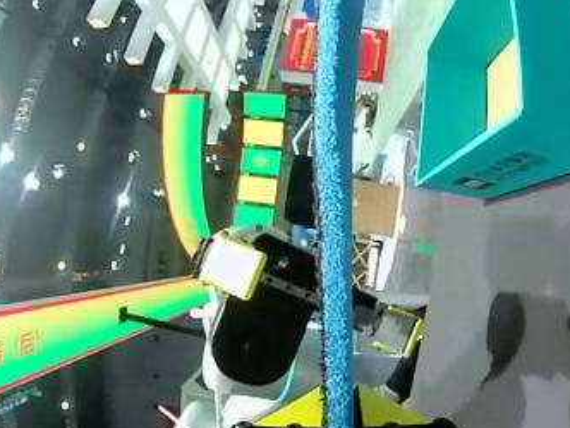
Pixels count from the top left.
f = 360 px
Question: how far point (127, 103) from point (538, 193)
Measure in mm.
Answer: Between point (127, 103) and point (538, 193), the distance is 7426 millimeters.

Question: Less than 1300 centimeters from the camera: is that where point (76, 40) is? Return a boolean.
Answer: true

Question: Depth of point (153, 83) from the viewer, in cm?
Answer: Point (153, 83) has a depth from the camera of 707.3 centimeters.

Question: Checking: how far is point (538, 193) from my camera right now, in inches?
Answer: The distance between the lens and point (538, 193) is 16.5 inches.

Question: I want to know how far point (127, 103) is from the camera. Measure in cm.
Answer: Point (127, 103) has a depth from the camera of 658.5 centimeters.

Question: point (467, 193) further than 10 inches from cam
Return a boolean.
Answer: true

